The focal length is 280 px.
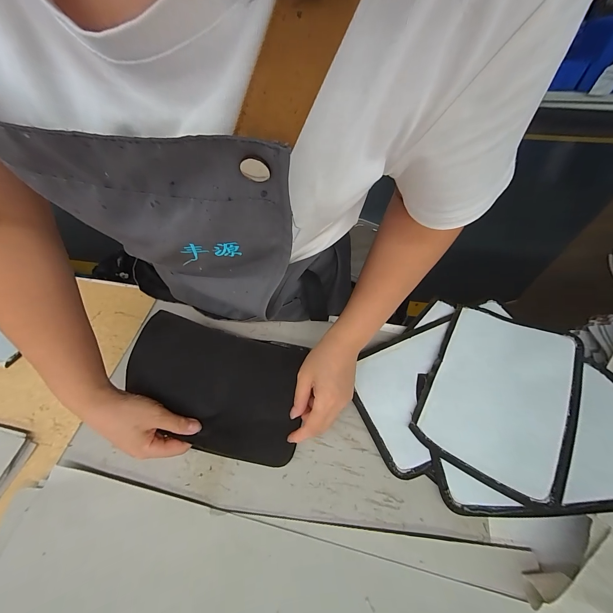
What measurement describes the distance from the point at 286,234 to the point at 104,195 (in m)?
0.102

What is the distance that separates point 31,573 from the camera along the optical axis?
274 millimetres

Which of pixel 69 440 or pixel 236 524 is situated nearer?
pixel 236 524

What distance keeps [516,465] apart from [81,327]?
484 millimetres

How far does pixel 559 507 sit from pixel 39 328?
520 millimetres

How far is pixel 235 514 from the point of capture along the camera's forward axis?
30.2cm

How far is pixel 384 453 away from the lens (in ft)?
1.062

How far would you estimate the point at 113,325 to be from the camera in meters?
0.447

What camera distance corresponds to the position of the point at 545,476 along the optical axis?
285 mm

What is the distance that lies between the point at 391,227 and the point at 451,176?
119 mm

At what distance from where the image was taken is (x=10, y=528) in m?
0.292

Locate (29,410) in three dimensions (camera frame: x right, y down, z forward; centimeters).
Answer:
(-37.3, 14.0, 37.4)

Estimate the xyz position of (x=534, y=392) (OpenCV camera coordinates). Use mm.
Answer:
(278, 105, 338)

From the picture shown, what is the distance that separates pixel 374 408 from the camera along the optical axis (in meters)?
0.348

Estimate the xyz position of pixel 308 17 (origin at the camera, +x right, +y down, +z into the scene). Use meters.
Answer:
(0.001, -0.111, 0.107)

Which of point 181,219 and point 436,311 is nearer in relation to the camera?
point 181,219

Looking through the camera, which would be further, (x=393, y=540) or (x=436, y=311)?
(x=436, y=311)

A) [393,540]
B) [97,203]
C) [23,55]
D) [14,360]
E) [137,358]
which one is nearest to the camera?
[23,55]

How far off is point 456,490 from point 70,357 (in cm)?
42.0

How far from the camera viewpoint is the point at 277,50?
0.372 ft

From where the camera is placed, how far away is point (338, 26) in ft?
0.351

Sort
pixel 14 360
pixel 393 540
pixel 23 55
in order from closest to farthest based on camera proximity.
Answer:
pixel 23 55 → pixel 393 540 → pixel 14 360

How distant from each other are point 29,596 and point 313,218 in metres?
0.440
